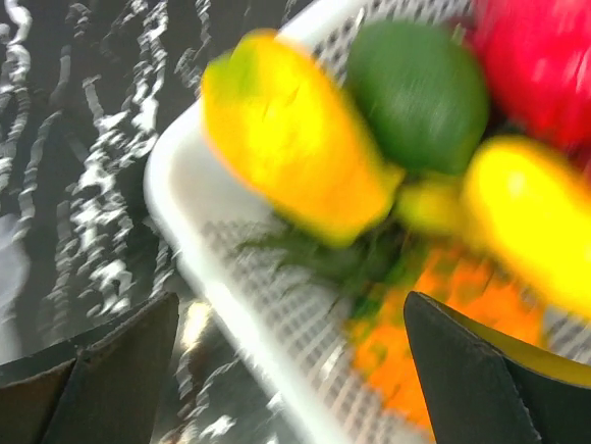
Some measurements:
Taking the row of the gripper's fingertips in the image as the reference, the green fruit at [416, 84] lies above it.
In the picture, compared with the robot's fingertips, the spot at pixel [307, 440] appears lower.
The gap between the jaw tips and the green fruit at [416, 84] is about 11.8cm.
